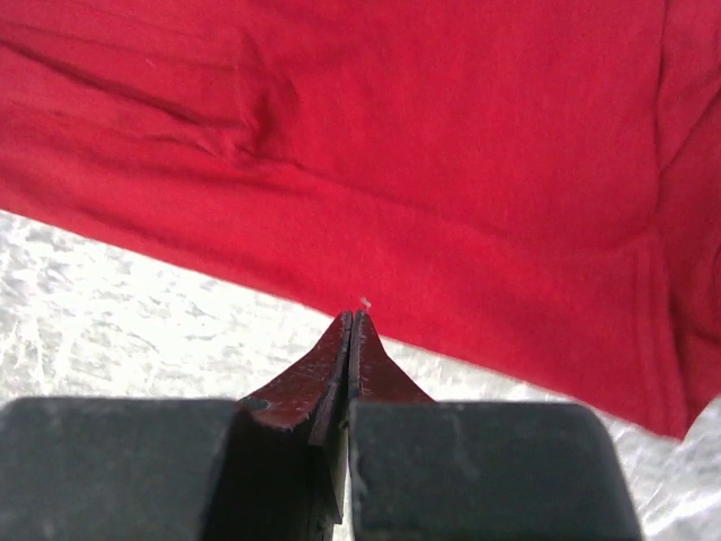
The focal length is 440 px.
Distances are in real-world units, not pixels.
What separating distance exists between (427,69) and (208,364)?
0.789 feet

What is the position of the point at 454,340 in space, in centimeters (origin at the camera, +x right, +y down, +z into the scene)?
(4.6, 4.0, 24.1)

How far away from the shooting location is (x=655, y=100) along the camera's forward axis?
189 millimetres

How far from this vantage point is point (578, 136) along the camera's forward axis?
0.199 metres

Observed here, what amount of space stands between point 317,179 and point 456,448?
0.214 m

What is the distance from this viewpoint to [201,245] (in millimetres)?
273

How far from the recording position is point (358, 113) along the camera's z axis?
0.728 ft

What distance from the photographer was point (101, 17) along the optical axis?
0.259 m

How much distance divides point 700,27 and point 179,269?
0.307 m

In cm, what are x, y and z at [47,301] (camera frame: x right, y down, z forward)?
(-25.5, 2.6, 34.7)

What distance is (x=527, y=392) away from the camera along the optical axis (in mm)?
250

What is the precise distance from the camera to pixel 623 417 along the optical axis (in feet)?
0.720

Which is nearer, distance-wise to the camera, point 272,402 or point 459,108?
point 272,402

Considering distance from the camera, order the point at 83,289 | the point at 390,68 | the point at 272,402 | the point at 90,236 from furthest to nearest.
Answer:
1. the point at 83,289
2. the point at 90,236
3. the point at 390,68
4. the point at 272,402

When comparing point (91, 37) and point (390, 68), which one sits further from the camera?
point (91, 37)

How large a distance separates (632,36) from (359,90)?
0.395 ft

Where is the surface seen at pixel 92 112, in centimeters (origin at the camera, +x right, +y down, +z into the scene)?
(-17.2, -9.7, 27.2)

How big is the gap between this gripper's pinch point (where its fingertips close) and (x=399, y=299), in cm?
9.2

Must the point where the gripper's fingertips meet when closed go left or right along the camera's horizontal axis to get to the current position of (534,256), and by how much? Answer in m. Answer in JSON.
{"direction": "right", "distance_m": 0.086}

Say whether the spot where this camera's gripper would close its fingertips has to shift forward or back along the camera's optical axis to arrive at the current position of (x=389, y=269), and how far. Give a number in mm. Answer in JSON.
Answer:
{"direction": "forward", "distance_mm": 82}

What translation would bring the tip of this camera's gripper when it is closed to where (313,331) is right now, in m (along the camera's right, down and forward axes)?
(-0.030, 0.022, 0.132)

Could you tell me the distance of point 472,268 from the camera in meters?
0.221

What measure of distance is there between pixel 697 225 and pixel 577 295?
60 millimetres

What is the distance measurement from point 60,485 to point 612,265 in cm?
22.5

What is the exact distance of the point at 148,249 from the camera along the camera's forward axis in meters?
0.288

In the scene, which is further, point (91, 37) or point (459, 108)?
point (91, 37)

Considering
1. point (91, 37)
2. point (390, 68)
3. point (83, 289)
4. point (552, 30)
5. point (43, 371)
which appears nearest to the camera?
point (552, 30)
